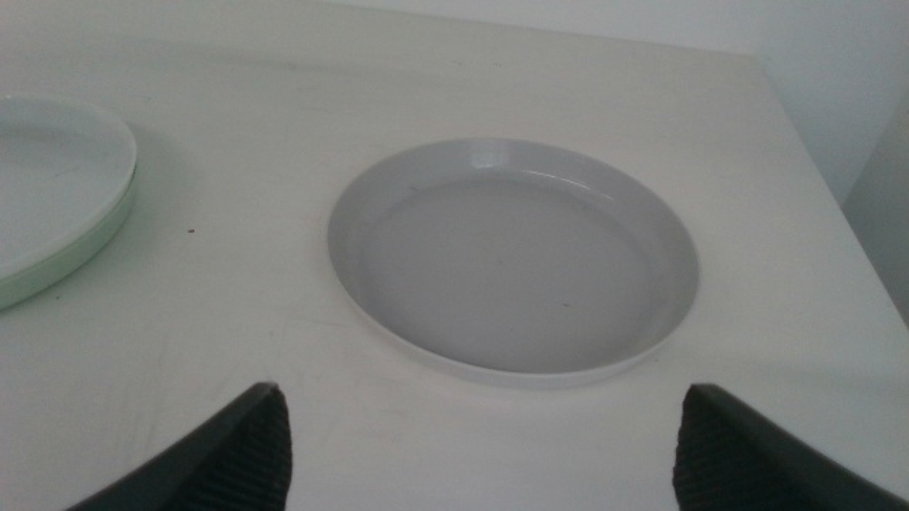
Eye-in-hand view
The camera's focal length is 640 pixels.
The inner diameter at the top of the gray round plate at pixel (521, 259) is 165 mm.
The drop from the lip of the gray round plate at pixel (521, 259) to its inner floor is 16 mm.
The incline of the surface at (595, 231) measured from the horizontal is 1°.
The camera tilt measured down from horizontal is 39°.
